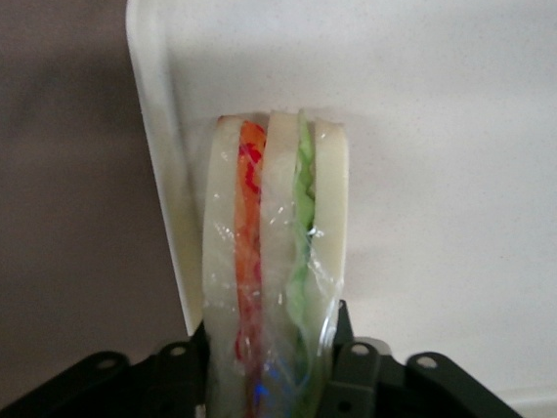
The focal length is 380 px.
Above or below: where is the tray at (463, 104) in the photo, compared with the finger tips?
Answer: above
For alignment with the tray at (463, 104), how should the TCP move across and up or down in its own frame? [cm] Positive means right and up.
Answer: 8, 9
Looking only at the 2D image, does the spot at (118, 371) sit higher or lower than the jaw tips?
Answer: lower
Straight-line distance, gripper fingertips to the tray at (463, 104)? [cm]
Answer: 12
